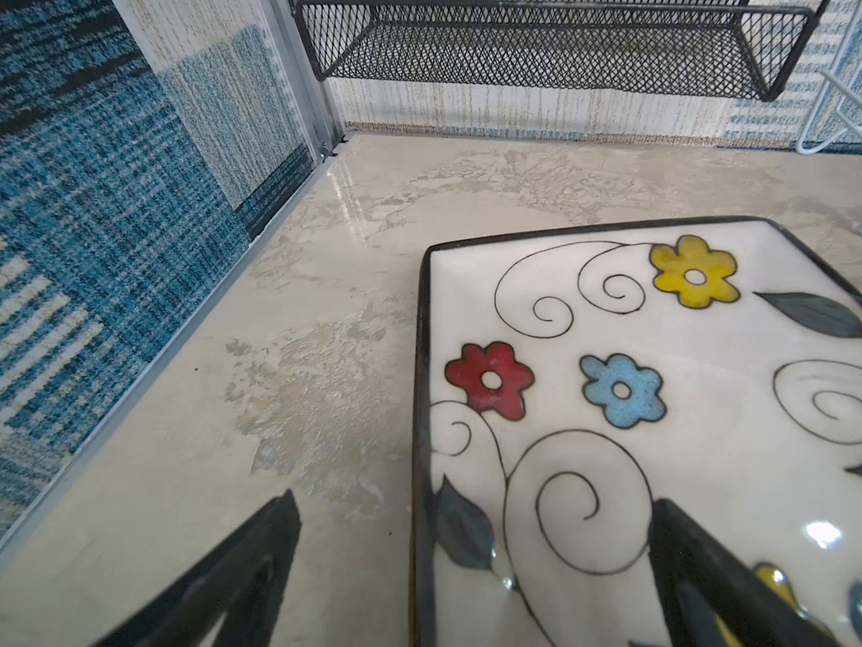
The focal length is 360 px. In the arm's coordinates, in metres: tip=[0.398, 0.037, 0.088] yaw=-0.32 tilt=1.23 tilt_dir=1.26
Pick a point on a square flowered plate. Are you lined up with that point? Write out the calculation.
Square flowered plate: pixel (640, 362)
Going straight down, the gripper lands at: (479, 550)
Gap right in the image ≈ 0.075 m
Gap up in the image ≈ 0.070 m
Image right, in the arm's axes = (cos(yaw), sin(yaw)) = (cos(-0.32), sin(-0.32)) = (0.949, -0.315)
Image up, in the arm's axes = (-sin(yaw), cos(yaw)) = (0.315, 0.949)
Move = gap right × image right + gap up × image up = 0.075 × (0.949, -0.315) + 0.070 × (0.315, 0.949) = (0.093, 0.043) m
New position = tip + move = (0.398, 0.037) + (0.093, 0.043) = (0.491, 0.080) m
Length of the move = √(0.093² + 0.043²) = 0.102 m
Lined up (within 0.02 m)? 0.102 ≥ 0.02, so no
